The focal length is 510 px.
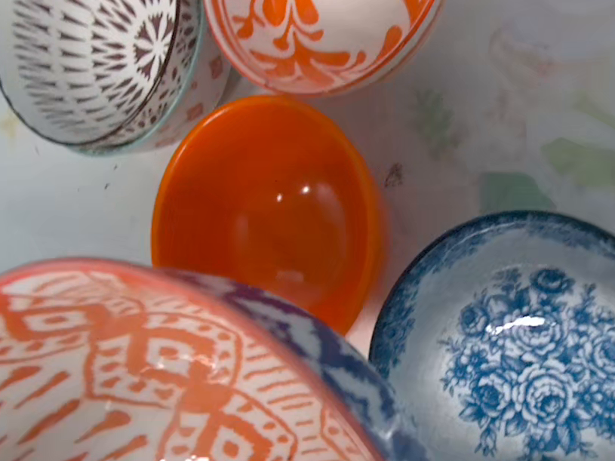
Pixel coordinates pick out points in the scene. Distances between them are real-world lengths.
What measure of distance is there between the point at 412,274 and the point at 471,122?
91mm

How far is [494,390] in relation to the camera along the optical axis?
0.689ft

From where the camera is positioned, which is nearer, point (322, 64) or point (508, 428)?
point (508, 428)

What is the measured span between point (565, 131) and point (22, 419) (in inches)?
8.41

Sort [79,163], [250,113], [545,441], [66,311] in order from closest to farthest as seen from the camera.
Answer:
[66,311], [545,441], [250,113], [79,163]

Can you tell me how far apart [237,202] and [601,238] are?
0.169 m

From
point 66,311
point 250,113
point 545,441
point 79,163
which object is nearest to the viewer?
point 66,311

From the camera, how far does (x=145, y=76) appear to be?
1.019 feet

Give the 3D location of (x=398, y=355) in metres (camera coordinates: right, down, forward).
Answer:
(0.037, 0.047, 0.198)

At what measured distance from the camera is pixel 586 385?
7.45 inches

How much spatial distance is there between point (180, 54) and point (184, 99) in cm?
1.9

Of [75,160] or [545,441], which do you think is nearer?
[545,441]

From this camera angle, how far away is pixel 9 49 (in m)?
0.297

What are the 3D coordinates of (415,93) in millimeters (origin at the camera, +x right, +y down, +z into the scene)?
(55, -63, 253)

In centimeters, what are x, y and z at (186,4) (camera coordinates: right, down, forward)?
(-4.8, -8.9, 24.2)

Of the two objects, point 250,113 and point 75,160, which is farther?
point 75,160

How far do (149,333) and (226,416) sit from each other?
0.026 m

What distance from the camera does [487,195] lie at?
0.231 metres

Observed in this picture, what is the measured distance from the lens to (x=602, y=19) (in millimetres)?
209

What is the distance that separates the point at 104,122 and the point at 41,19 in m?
0.059

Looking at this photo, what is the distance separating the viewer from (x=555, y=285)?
0.639 ft

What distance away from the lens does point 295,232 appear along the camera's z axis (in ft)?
0.870

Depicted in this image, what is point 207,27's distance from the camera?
251 mm
